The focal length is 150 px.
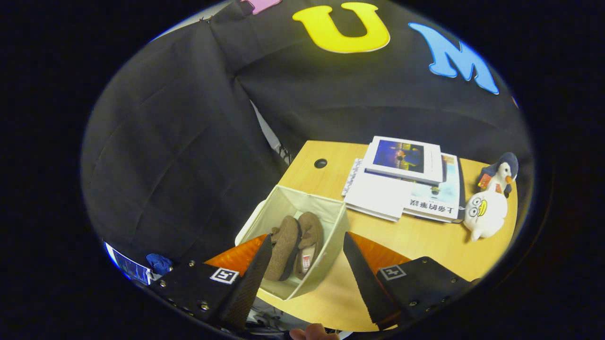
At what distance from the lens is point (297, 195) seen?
1.270 feet

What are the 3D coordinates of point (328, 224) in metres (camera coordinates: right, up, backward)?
(0.064, -0.166, -0.446)

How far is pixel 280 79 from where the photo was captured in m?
0.606

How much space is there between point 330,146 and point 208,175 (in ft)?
2.190

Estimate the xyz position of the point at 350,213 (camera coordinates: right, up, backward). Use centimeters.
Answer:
(13.7, -13.4, -46.3)

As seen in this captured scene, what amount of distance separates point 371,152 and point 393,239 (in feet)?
1.031

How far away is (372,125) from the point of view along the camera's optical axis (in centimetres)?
60.5

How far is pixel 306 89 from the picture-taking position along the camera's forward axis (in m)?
0.606

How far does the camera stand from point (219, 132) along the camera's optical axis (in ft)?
2.352

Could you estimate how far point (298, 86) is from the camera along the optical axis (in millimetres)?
605

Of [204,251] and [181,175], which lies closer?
[181,175]

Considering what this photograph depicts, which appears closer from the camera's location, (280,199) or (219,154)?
(280,199)

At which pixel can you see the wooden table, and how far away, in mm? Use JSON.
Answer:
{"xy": [416, 241], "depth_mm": 317}

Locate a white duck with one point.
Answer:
[484, 215]

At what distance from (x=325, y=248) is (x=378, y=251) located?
0.182m

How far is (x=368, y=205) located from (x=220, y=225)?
85.8 cm

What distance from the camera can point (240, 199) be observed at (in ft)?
3.001

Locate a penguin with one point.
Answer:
[503,174]

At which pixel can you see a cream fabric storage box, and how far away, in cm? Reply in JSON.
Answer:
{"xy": [325, 215], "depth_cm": 40.5}

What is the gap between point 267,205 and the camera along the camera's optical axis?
0.378 meters

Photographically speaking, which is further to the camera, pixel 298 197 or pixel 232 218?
pixel 232 218
